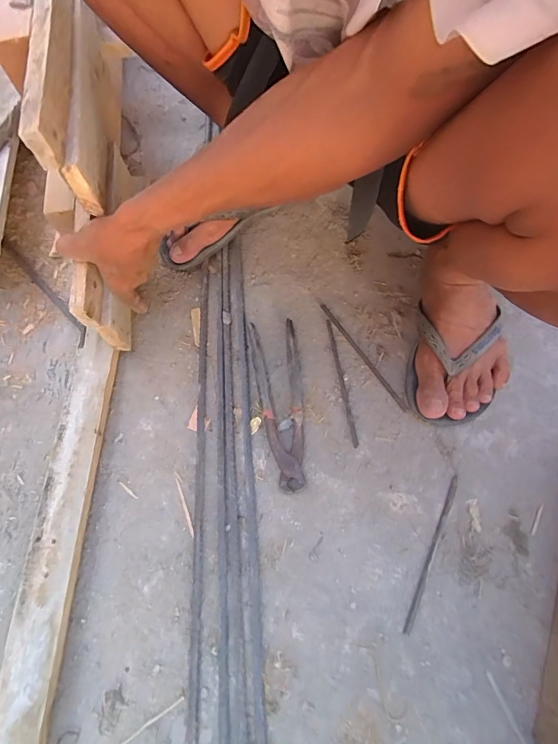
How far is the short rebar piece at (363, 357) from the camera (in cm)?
51.7
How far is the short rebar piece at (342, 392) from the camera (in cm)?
50.2
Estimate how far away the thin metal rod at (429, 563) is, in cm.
42.2
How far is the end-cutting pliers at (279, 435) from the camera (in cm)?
48.3
